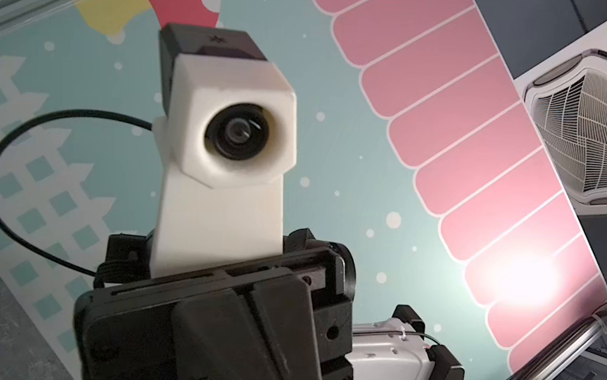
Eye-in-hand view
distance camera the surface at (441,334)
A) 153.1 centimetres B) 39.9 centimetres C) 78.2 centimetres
C)
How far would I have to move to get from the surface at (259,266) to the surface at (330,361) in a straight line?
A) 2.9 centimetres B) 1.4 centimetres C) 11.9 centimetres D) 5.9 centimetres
D)
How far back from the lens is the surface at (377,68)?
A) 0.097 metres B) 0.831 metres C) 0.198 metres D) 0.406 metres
B)
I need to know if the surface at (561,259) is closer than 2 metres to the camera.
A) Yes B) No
A)
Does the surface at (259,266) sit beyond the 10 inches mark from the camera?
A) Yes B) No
B)
